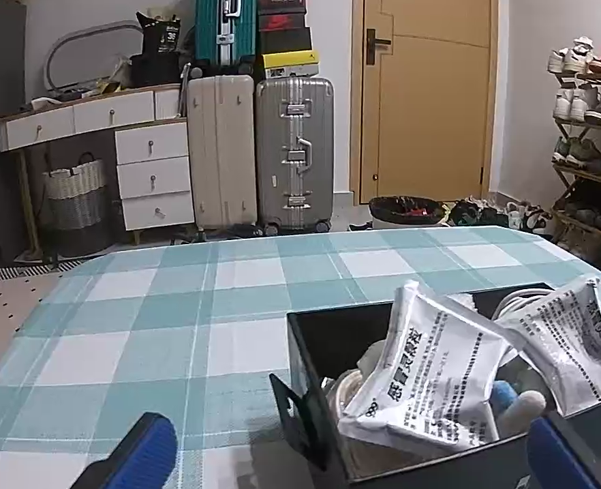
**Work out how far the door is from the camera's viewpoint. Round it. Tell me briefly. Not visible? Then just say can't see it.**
The door sits 2.2m from the camera.

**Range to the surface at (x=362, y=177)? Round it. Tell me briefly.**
The estimated depth of the surface at (x=362, y=177) from the camera is 2.5m.

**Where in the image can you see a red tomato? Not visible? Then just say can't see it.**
can't see it

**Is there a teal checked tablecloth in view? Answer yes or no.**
yes

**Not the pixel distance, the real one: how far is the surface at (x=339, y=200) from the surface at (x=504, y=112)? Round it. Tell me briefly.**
The distance of the surface at (x=339, y=200) from the surface at (x=504, y=112) is about 1.2m.

